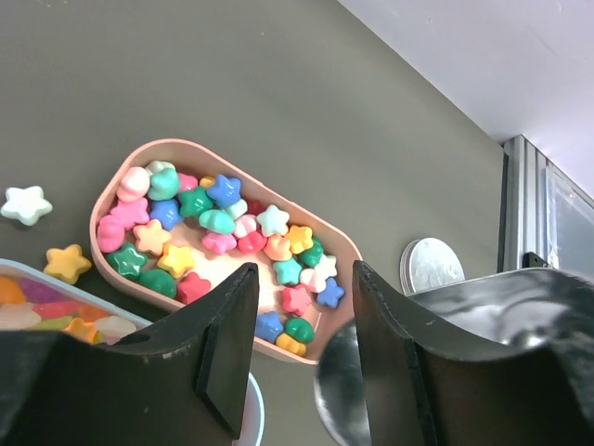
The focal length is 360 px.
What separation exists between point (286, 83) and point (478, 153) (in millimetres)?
309

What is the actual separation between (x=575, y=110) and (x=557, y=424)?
2.114 ft

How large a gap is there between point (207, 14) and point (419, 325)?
34.9 cm

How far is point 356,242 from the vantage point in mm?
346

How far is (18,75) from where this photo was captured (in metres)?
0.237

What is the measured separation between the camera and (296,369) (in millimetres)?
279

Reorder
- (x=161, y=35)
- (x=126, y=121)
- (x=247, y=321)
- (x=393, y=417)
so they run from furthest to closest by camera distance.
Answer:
(x=161, y=35) > (x=126, y=121) > (x=247, y=321) > (x=393, y=417)

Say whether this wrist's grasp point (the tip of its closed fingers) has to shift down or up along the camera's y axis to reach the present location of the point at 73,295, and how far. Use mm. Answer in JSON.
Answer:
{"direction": "down", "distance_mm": 20}

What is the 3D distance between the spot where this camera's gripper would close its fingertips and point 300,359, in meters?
0.113

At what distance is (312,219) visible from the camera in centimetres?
27.7

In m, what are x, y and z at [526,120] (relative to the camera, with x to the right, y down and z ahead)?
(0.351, -0.161, 0.560)

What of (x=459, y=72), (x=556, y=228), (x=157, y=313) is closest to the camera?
(x=157, y=313)

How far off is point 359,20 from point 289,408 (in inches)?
17.39

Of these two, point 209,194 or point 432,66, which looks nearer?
point 209,194

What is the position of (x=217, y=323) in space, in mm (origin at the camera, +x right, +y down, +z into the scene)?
(-20, 24, 86)

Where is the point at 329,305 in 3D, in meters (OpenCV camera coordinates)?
(0.022, 0.065, 0.290)

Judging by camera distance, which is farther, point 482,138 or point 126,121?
point 482,138

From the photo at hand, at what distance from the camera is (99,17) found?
0.910 ft

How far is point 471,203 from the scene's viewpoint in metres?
0.467

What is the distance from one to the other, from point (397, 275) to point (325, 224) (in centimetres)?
12.5

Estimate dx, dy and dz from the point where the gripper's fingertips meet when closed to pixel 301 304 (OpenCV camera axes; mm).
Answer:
(-1, 42, 125)

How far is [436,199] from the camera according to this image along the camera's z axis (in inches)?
16.93

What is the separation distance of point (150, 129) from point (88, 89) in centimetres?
4.9

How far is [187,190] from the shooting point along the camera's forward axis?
250 millimetres

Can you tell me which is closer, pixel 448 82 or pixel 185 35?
pixel 185 35

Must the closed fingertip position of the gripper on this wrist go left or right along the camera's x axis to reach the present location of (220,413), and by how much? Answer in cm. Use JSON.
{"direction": "left", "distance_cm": 2.0}

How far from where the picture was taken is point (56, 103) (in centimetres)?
24.4
